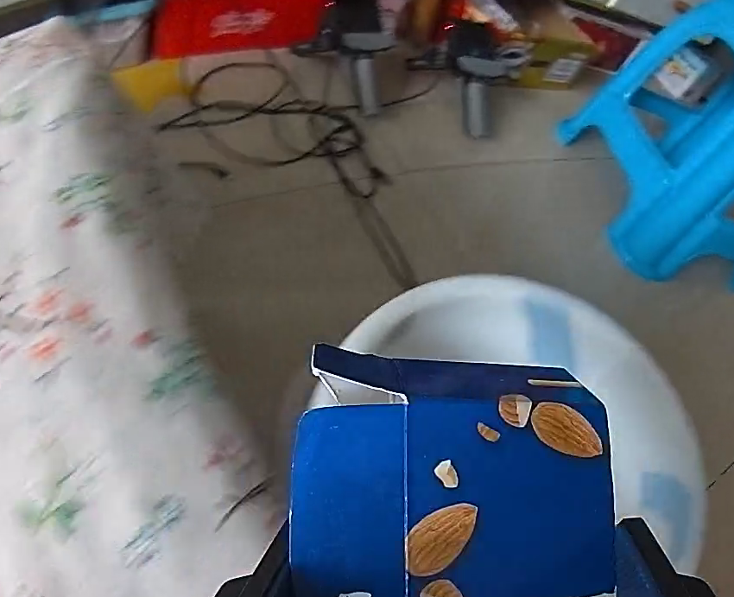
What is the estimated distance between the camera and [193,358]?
17.5 cm

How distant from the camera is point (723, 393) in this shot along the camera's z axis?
2.232ft

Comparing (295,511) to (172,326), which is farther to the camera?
(172,326)

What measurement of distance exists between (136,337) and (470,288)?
0.482 ft

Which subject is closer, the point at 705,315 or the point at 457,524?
the point at 457,524

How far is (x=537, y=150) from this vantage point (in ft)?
2.81

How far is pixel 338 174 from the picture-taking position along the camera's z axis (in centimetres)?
68.8

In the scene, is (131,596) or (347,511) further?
(131,596)

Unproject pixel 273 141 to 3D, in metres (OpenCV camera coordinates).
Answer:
(-0.130, -0.212, 0.692)

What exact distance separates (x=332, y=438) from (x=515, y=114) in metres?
0.91

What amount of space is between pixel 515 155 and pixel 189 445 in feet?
2.56

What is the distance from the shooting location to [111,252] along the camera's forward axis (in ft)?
0.60

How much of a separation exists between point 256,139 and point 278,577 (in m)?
0.67

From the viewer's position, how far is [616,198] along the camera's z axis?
86.4 cm

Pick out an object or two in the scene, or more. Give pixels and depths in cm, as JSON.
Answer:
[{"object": "blue snack box", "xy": [455, 587], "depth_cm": 8.5}, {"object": "white bin", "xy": [667, 431], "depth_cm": 23.2}, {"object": "blue plastic stool", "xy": [727, 137], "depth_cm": 59.6}]

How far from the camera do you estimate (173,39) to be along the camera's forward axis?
2.262ft

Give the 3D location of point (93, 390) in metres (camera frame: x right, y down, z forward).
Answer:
(-0.089, 0.025, 0.153)

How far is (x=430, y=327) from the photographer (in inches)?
9.47
